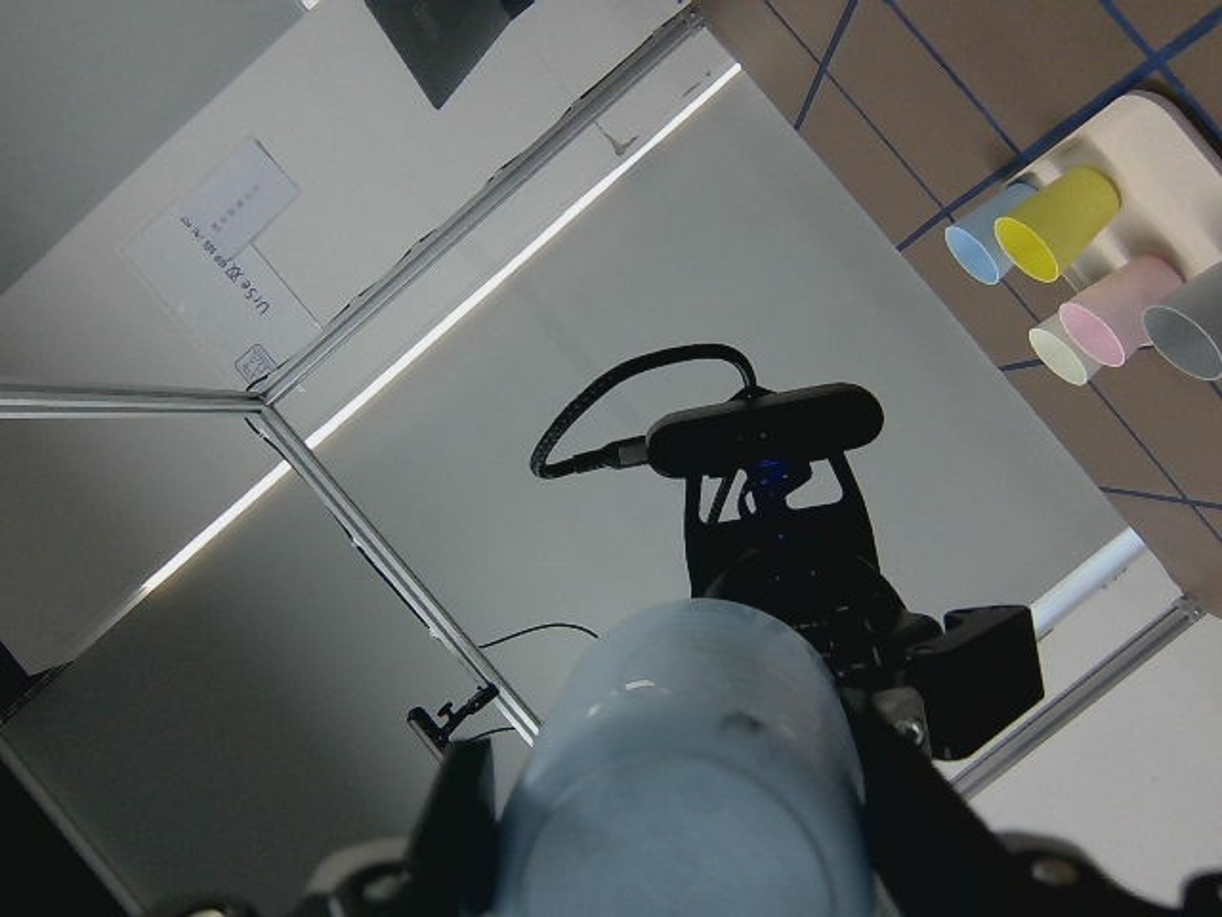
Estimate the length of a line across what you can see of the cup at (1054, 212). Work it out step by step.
True size ~ 6.6 cm
Opposite edges: (1039, 190), (1081, 251)
Size in pixels = sqrt((1081 - 1039)**2 + (251 - 190)**2) = 74 px
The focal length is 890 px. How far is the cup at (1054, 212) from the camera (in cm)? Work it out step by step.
Distance = focal length * true size / size in pixels = 890 * 6.6 / 74 = 79.4 cm
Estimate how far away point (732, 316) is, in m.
2.479
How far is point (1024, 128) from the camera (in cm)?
83.2
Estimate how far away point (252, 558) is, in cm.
253.7
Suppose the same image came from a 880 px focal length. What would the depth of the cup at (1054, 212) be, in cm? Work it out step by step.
Distance = focal length * true size / size in pixels = 880 * 6.6 / 74 = 78.5 cm
